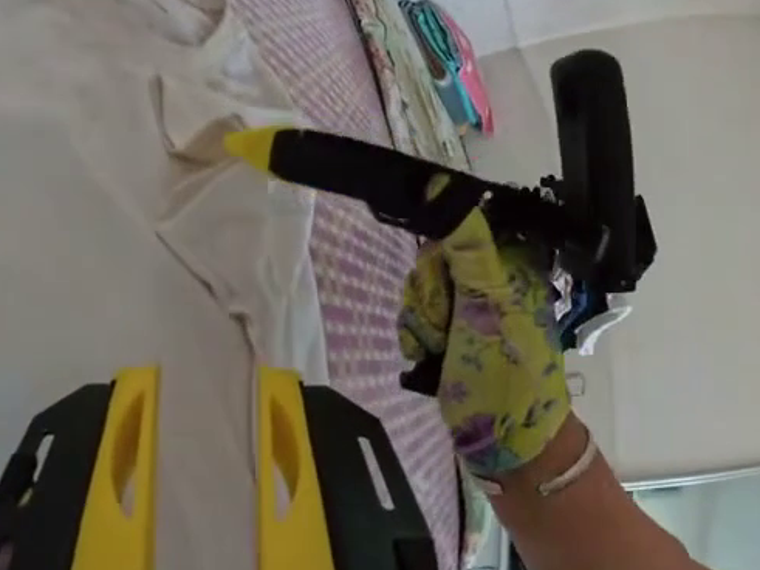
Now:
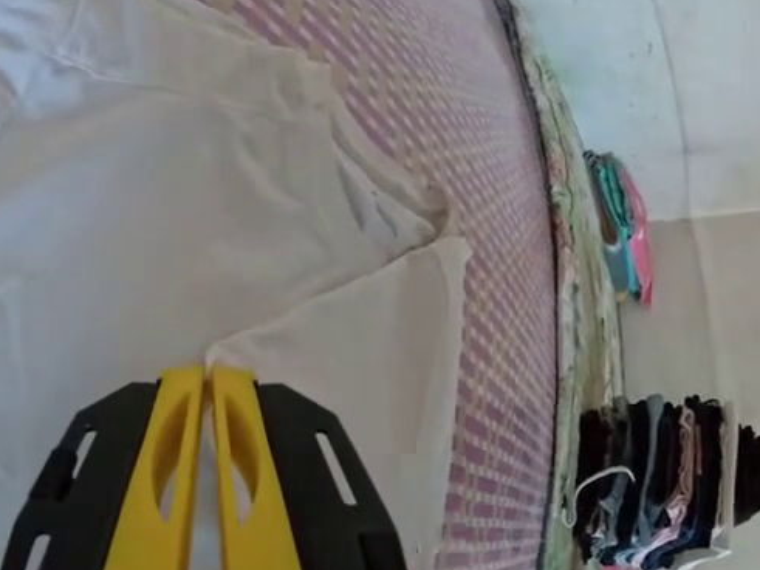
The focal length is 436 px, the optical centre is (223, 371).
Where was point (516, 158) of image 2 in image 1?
out of view
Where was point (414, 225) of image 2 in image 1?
[186, 10]
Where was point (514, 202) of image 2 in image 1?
[317, 24]
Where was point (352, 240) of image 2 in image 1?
[110, 13]
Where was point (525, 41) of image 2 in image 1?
out of view
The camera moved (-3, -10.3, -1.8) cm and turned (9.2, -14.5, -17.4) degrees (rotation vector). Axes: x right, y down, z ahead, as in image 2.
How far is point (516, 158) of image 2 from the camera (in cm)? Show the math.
In image 1: out of view, so can't triangulate
Estimated depth ≈ 64.7 cm
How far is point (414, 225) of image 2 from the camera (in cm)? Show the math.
In image 1: (186, 10)
Lens distortion: too large to triangulate
Estimated depth ≈ 31.5 cm
